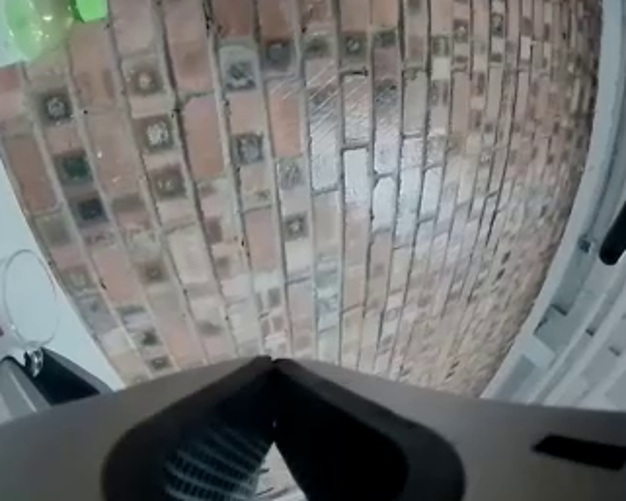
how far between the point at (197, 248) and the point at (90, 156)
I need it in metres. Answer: 0.222m.
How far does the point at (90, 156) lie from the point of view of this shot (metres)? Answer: 0.323m.
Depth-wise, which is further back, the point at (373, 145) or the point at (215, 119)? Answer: The point at (373, 145).
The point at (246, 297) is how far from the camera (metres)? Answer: 0.570m.
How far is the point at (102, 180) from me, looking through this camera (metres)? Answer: 0.347m.
